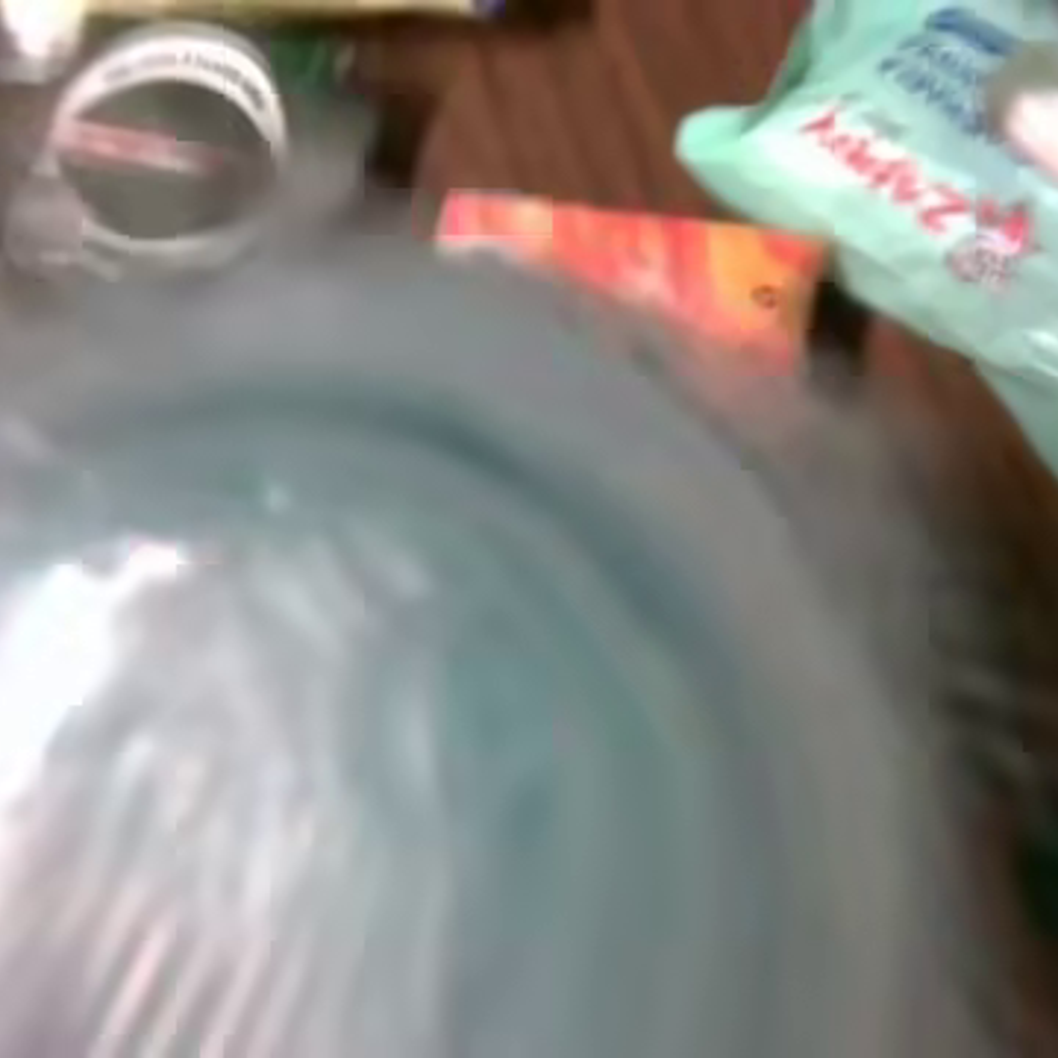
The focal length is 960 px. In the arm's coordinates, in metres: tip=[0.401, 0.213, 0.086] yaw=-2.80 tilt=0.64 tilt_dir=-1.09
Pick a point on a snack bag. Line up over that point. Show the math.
Snack bag: at (724, 277)
Spot straight below the gripper: (593, 801)
Error right in the image ≈ 0.026 m
Error up in the image ≈ 0.094 m
Image right, in the arm's axes = (cos(yaw), sin(yaw)) = (cos(-2.80), sin(-2.80)) = (-0.942, -0.335)
Image up, in the arm's axes = (-sin(yaw), cos(yaw)) = (0.335, -0.942)
Move = error right × image right + error up × image up = 0.026 × (-0.942, -0.335) + 0.094 × (0.335, -0.942) = (0.007, -0.097) m
Goal = tip + move = (0.401, 0.213) + (0.007, -0.097) = (0.408, 0.116) m
Length of the move = √(0.007² + (-0.097)²) = 0.097 m
Already lined up (within 0.02 m)? 0.097 ≥ 0.02, so no
